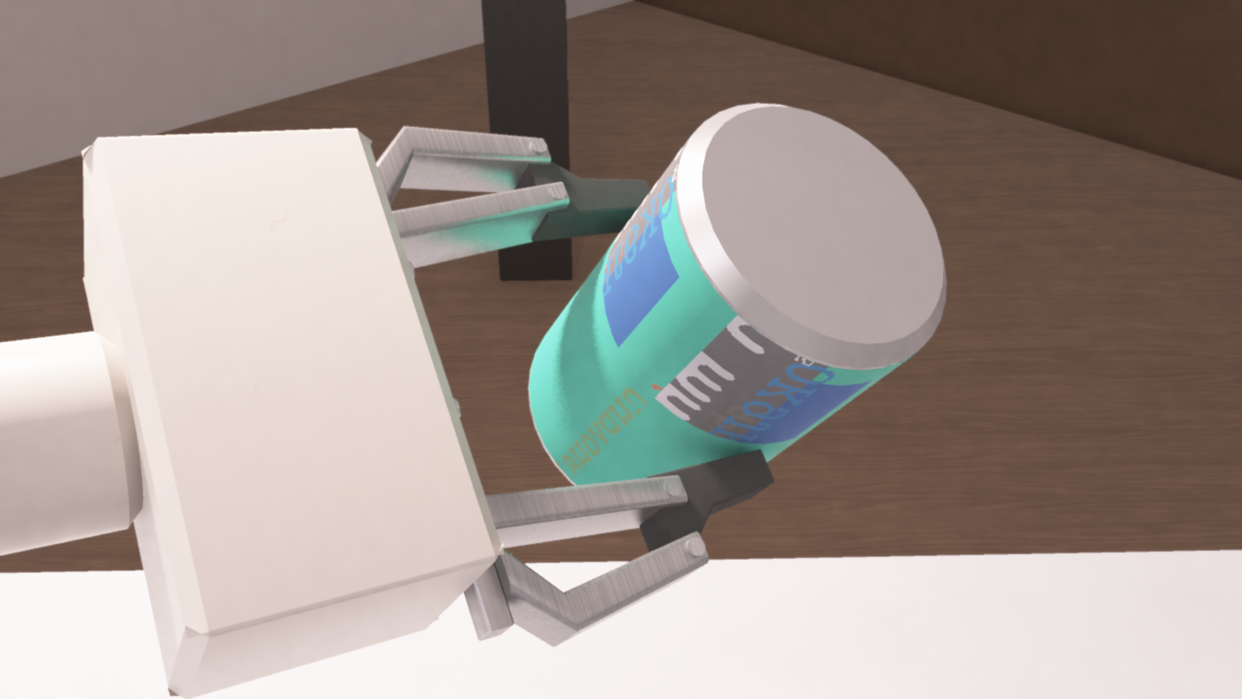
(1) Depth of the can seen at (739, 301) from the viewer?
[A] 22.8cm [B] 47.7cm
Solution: [A]
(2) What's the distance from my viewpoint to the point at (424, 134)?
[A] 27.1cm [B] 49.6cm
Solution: [A]
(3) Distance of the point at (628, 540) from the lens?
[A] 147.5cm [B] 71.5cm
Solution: [A]
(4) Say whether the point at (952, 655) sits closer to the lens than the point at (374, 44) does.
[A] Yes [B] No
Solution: [A]
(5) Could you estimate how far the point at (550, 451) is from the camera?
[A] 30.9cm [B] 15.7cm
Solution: [A]
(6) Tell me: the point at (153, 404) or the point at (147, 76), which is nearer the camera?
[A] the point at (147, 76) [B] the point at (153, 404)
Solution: [B]
